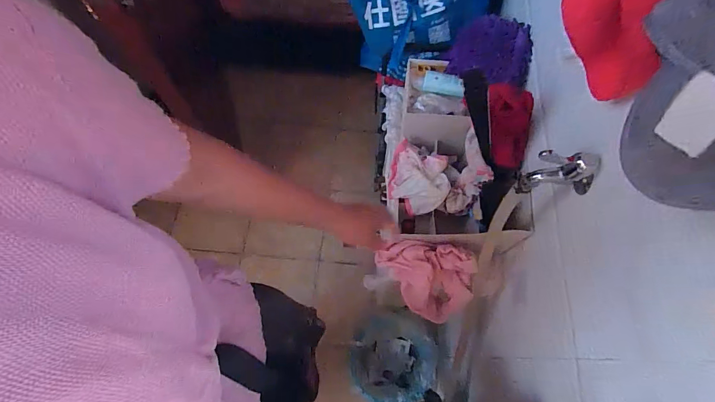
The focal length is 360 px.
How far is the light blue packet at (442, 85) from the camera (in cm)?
70.9
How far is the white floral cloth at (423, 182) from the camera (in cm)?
70.4
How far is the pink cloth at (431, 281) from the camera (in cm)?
71.6
